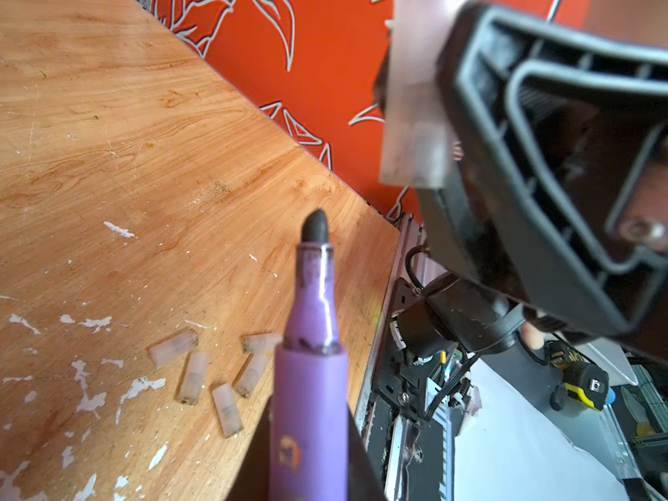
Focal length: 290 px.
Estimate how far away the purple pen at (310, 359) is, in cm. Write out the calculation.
Actual size ≈ 1.3 cm
Opposite edges: (275, 359), (347, 360)
Size in pixels = √((347 − 275)² + (360 − 359)²) = 72 px
Depth = focal length × actual size ÷ size in pixels = 290 × 1.3 ÷ 72 = 5.2 cm
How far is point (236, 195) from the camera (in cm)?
39.3
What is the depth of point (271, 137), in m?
0.53
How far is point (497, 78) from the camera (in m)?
0.06
